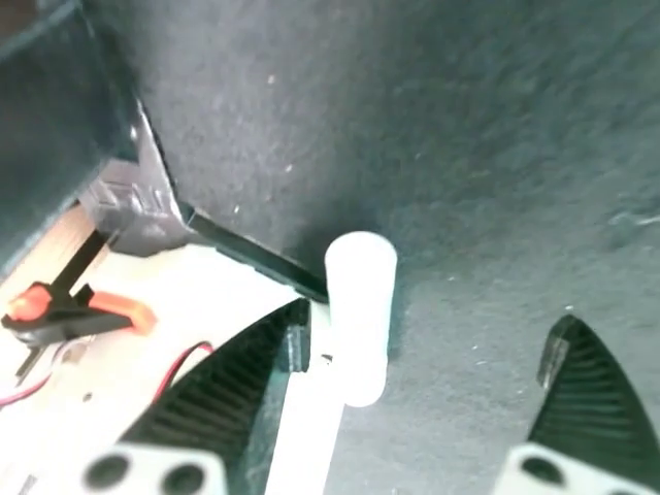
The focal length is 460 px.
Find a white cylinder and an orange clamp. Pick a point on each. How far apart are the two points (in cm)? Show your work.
White cylinder: pixel (360, 310), depth ≈ 14.2 cm
Orange clamp: pixel (77, 310), depth ≈ 15.6 cm
Offset across the image ≈ 9.4 cm
Depth offset = 15.6 - 14.2 = 1.4 cm
Straight-line distance = √(offset across the image² + depth offset²) = √(9.4² + 1.4²) = 9.5 cm
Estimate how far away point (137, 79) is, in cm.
11.1
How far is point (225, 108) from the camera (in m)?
0.112
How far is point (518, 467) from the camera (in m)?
0.074
